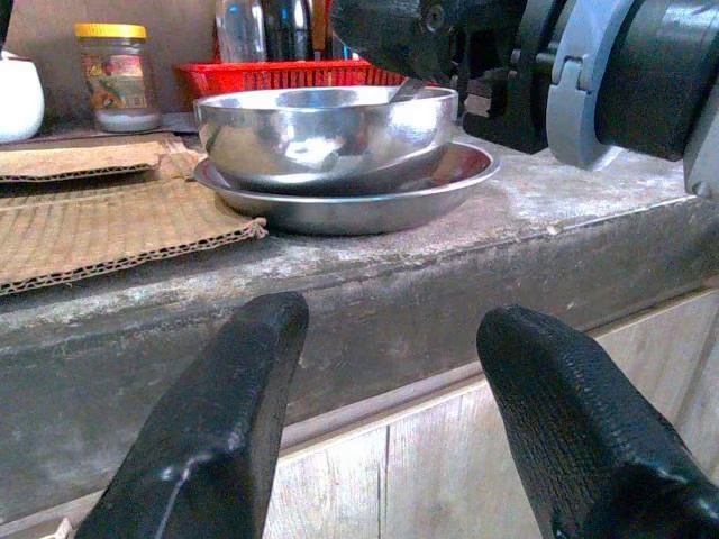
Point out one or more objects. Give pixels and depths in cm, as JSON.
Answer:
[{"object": "plate", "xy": [349, 202], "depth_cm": 20.4}]

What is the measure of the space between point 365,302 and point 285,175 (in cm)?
7.0

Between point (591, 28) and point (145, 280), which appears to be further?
point (145, 280)

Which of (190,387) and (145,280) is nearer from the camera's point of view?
(190,387)

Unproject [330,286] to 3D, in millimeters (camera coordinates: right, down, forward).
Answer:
(-15, 8, 198)

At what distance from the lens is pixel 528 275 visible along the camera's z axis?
253 millimetres

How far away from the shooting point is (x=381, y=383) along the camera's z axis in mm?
234

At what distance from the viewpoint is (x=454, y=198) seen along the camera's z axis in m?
0.23

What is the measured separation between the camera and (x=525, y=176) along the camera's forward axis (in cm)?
35.2

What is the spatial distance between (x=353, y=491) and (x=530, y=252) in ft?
0.54

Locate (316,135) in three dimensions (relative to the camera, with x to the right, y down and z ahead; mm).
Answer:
(-22, -59, 201)

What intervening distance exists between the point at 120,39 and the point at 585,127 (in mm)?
550

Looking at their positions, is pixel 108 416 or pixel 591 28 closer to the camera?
pixel 591 28

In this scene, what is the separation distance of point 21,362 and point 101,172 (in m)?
0.19

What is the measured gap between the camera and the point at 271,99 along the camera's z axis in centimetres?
29.6

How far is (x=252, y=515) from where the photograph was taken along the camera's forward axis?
0.206ft

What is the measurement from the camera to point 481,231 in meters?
0.24

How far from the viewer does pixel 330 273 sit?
0.660ft
